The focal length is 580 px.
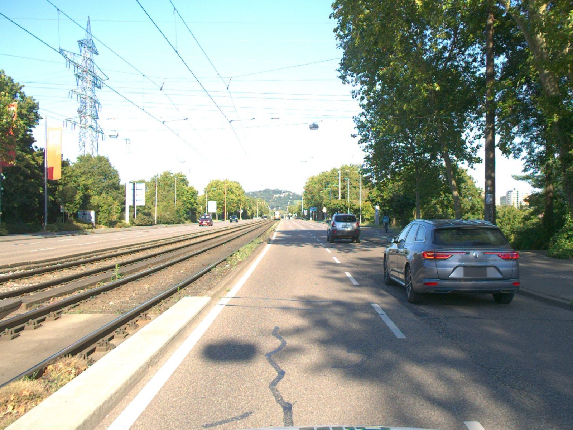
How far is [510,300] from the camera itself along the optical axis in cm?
976

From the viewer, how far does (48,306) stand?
10.7 m

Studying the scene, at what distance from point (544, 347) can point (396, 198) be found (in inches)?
1877

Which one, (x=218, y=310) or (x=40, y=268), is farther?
(x=40, y=268)

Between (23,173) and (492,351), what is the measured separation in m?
54.5

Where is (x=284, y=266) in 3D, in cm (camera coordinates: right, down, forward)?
(-6, 155, 1855)

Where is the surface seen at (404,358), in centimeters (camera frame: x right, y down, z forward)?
(130, 150, 632)

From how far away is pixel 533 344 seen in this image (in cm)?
696

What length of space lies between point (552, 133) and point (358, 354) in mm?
18847

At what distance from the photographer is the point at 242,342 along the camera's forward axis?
7.08m

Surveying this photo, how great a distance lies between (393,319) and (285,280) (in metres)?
5.79

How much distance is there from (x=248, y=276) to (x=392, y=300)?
5.36m

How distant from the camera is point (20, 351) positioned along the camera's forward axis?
7.53 meters

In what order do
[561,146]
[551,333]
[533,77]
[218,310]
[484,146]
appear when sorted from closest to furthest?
[551,333]
[218,310]
[561,146]
[533,77]
[484,146]

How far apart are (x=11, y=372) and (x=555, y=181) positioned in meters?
21.1

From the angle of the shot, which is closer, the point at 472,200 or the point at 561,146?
the point at 561,146

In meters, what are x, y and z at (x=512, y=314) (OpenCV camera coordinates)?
(3.62, 1.52, 9.11)

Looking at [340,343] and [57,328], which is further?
[57,328]

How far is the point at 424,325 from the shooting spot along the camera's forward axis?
26.9ft

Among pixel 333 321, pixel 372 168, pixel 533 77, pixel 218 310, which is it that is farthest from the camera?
pixel 372 168

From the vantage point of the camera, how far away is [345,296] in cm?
1134

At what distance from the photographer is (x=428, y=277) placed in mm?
9010

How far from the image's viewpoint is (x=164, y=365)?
19.6ft
